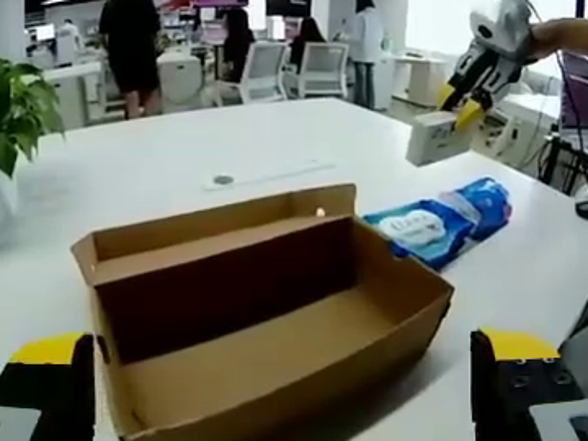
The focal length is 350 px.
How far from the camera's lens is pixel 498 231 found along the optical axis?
21.09 inches

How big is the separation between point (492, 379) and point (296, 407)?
0.18 metres

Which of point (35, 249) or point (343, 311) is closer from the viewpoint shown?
point (343, 311)

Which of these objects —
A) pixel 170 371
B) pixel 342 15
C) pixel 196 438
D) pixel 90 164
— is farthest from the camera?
pixel 342 15

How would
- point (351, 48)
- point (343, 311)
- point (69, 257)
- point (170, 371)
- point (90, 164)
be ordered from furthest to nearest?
point (351, 48) → point (90, 164) → point (69, 257) → point (343, 311) → point (170, 371)

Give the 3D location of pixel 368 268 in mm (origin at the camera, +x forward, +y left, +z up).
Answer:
(389, -85, -56)

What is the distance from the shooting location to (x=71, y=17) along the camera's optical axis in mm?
4667

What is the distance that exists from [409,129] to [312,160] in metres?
0.45

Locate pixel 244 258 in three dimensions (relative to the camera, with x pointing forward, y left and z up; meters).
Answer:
(0.339, 0.049, -0.038)

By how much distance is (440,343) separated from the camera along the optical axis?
0.34 metres

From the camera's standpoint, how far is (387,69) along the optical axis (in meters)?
4.14

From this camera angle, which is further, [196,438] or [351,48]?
[351,48]

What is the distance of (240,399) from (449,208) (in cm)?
42.0

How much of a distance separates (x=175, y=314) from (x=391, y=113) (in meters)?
4.47

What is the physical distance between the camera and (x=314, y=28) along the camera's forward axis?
126.85 inches

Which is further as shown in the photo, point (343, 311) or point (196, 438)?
point (343, 311)

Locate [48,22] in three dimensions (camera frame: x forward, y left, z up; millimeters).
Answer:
(4441, 4634, 3589)

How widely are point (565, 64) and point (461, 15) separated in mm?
4881

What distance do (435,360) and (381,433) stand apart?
0.11 meters

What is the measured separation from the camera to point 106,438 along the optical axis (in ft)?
0.74

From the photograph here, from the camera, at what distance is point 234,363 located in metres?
0.32

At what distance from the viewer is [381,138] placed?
93.9cm

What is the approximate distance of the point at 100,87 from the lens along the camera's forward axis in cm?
268.8
